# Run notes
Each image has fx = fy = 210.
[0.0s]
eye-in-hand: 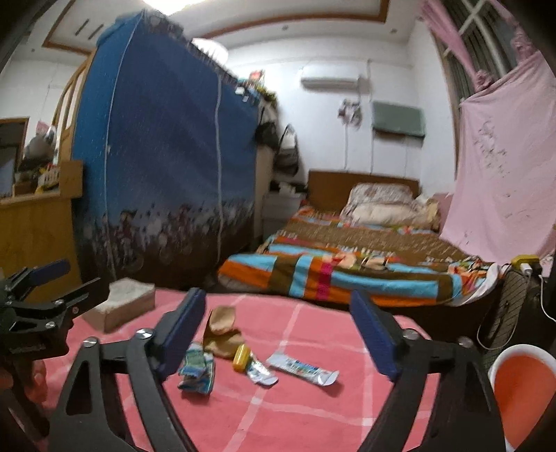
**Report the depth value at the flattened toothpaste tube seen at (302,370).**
0.19 m.

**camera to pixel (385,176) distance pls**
2.31 m.

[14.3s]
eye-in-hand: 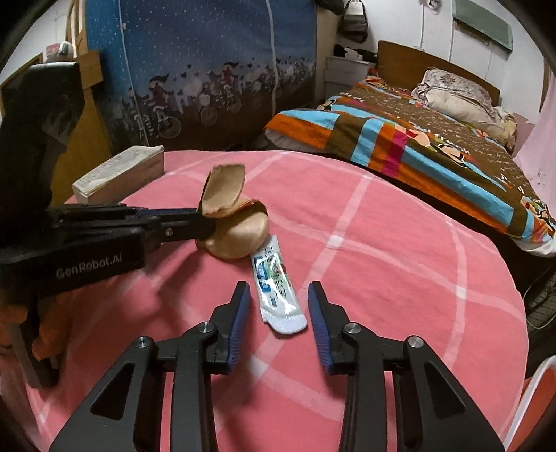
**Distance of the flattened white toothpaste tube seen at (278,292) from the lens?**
0.12 m.

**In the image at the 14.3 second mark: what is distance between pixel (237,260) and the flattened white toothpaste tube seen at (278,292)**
0.04 m.

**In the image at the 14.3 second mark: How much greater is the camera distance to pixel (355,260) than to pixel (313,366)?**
0.04 m.

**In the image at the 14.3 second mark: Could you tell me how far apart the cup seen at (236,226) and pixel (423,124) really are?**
1.11 m.

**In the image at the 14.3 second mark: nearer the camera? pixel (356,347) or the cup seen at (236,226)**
Pixel (356,347).

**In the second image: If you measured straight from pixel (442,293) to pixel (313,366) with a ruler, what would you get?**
0.10 m.

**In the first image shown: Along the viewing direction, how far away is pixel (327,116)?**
2.41 m.

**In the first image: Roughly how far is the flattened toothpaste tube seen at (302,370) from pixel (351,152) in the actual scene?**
2.67 m.

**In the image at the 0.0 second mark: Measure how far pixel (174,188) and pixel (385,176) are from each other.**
2.32 m.

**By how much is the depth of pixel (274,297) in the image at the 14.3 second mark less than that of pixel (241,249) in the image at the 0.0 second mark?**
1.70 m.

